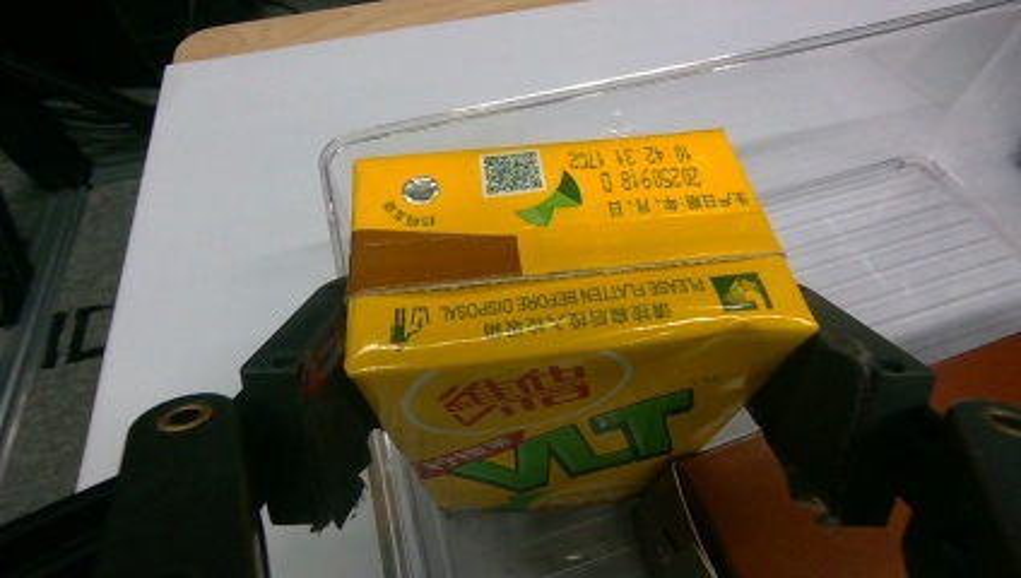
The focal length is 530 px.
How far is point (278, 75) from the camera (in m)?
0.29
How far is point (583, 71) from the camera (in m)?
0.29
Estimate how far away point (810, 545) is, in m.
0.10
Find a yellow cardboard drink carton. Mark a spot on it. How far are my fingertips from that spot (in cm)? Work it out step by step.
Where the fingertips would meet: pixel (557, 298), depth ≈ 11.2 cm
Yellow cardboard drink carton: pixel (579, 314), depth ≈ 6.3 cm
Ahead = object depth - fingertip depth = 6.3 - 11.2 = -4.9 cm
Right of the fingertips ≈ -0.2 cm
Down from the fingertips ≈ 0.1 cm
Distance = √(ahead² + right² + down²) = √((-4.9)² + (-0.2)² + 0.1²) = 4.9 cm
